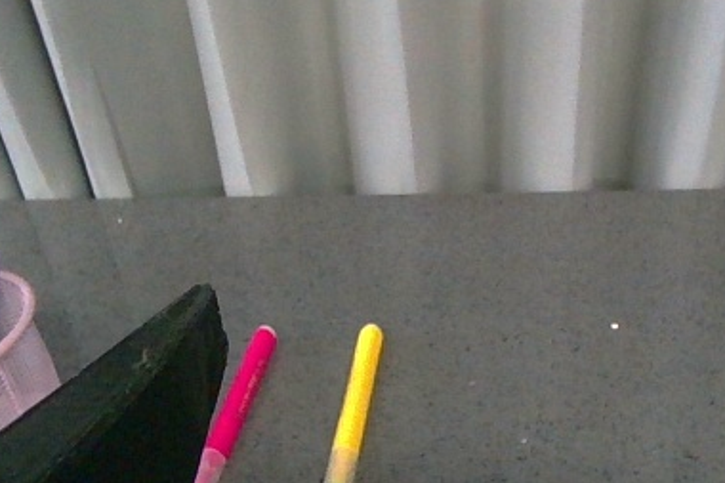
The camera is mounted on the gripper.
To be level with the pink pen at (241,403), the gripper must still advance 9.2in.
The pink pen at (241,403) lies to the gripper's left.
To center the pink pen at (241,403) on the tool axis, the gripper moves 5.5in left and 11.4in down.
